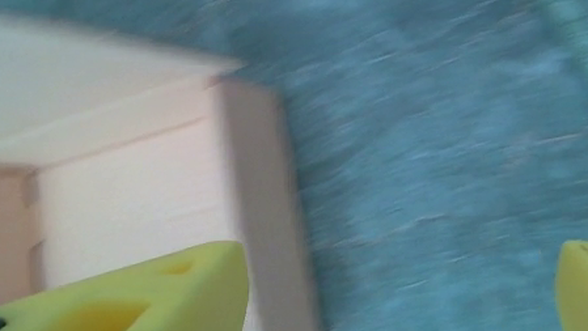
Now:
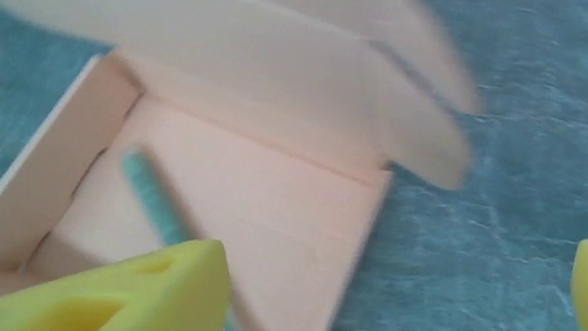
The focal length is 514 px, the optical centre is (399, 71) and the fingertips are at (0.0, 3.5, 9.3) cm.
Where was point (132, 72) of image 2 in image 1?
[3, 165]
